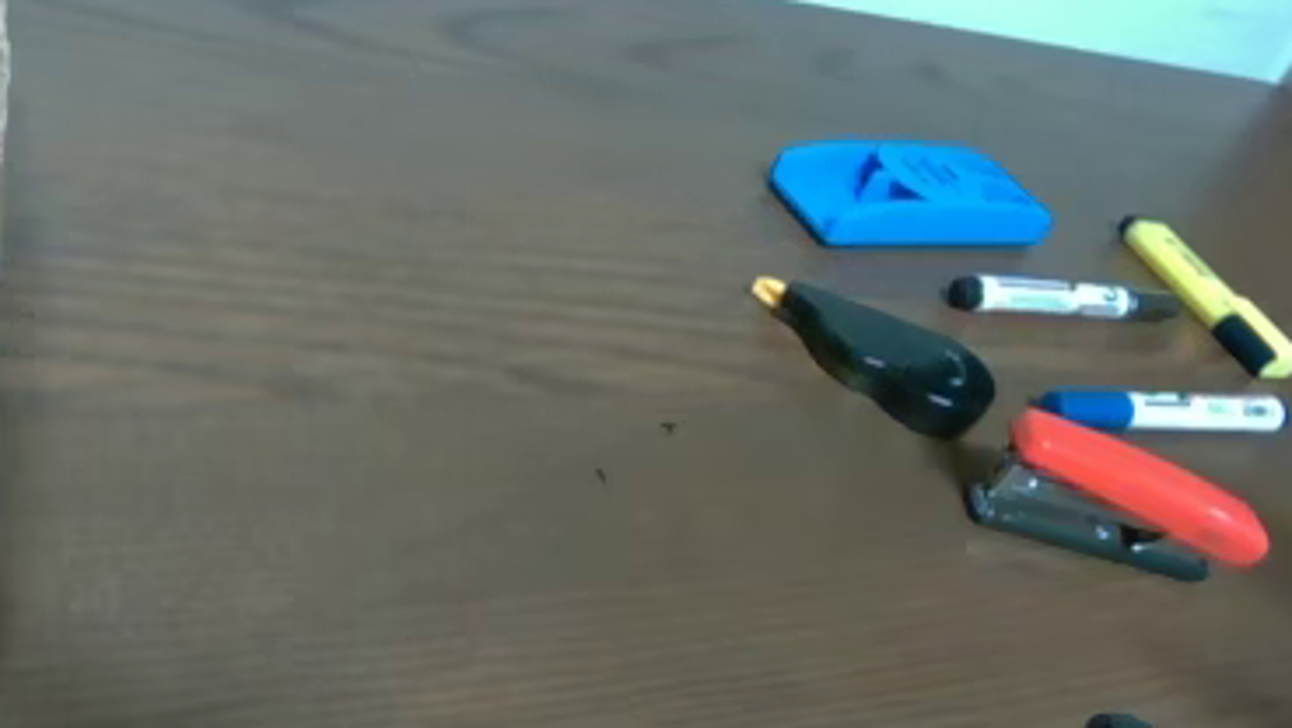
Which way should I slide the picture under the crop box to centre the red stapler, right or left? left
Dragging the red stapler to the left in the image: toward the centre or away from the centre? toward the centre
